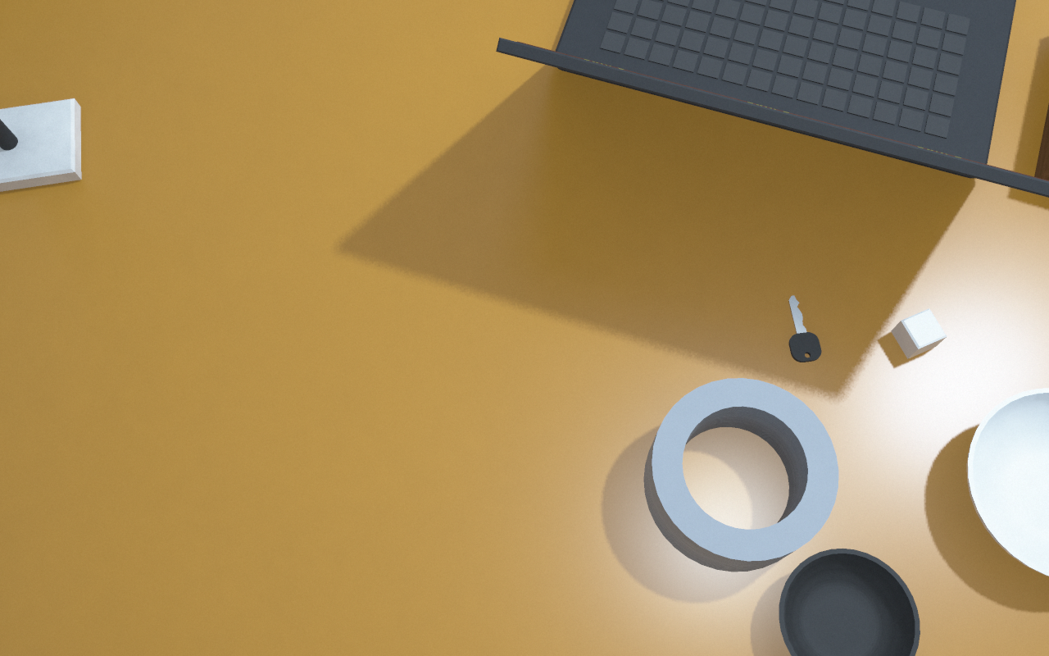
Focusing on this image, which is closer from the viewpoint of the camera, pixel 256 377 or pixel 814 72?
pixel 256 377

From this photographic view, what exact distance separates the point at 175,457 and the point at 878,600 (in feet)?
1.51

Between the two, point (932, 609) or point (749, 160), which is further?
point (749, 160)

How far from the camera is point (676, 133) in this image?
748 millimetres

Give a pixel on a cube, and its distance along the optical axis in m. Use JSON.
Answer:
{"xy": [919, 333], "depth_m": 0.665}

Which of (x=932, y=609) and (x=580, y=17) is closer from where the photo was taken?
(x=932, y=609)

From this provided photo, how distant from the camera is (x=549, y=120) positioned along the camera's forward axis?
0.75m

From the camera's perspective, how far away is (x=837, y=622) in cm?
61.7

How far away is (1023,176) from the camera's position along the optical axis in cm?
53.3

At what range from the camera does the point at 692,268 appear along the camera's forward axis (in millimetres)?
708

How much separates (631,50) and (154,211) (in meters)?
0.37

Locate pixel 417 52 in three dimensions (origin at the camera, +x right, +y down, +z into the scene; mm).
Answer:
(-83, -214, 776)

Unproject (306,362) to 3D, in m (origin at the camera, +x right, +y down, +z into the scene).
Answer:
(-0.150, 0.023, 0.685)

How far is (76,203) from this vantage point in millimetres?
730

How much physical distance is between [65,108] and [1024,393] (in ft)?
2.29

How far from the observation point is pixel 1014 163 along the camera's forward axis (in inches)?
28.99

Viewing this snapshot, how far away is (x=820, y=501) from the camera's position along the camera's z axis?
600mm

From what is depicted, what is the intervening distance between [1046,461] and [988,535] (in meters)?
0.06

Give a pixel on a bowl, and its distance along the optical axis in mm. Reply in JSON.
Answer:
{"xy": [847, 608], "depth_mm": 620}
